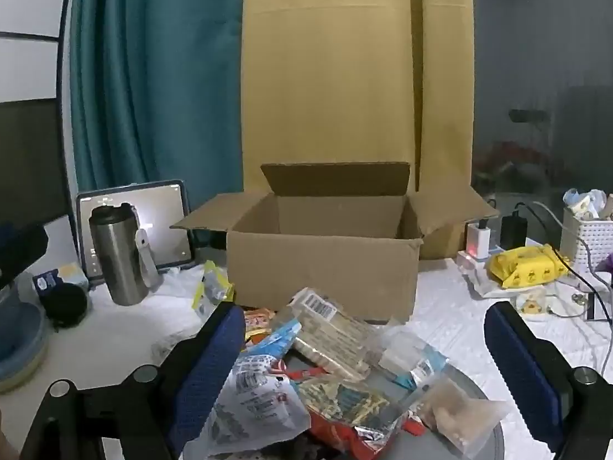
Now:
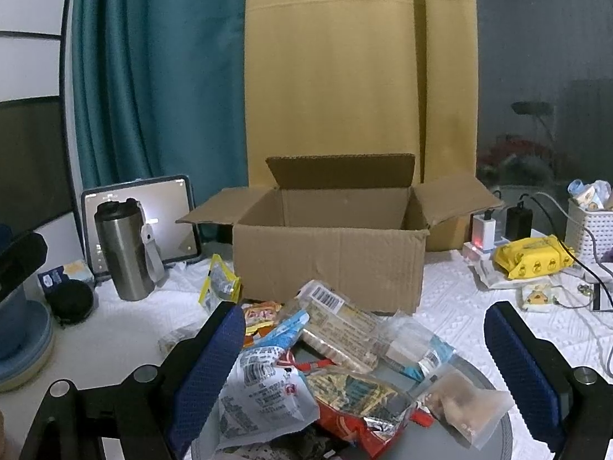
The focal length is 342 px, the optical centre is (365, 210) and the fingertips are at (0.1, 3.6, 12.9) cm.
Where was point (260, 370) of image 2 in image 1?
[251, 378]
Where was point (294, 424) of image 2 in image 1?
[286, 433]
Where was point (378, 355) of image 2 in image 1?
[370, 363]
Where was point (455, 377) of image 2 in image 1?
[447, 387]
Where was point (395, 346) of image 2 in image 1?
[388, 354]
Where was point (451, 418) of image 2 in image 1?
[443, 428]
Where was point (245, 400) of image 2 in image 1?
[236, 407]
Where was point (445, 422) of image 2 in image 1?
[437, 432]
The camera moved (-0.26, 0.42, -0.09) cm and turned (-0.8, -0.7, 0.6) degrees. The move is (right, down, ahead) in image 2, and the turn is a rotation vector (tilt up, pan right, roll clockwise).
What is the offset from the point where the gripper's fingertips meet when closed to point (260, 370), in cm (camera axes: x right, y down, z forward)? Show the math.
In image 1: (251, 378)
Lens distortion: too large to triangulate
Depth by eye ≈ 21.7 cm
Right of the camera ≈ -7.5 cm
Down from the camera ≈ 11.5 cm
Offset = (right, down, depth) - fingertips = (-7.5, 11.5, 21.7) - (0.1, 3.6, 12.9) = (-7.6, 7.9, 8.8) cm
Would closing now pinch that exact spot? no
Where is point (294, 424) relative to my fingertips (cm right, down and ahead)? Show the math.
In image 1: (286, 433)
Lens distortion: too large to triangulate
Depth by eye ≈ 20.4 cm
Right of the camera ≈ -5.0 cm
Down from the camera ≈ 15.2 cm
Offset = (right, down, depth) - fingertips = (-5.0, 15.2, 20.4) - (0.1, 3.6, 12.9) = (-5.1, 11.6, 7.5) cm
Would closing now pinch that exact spot? no
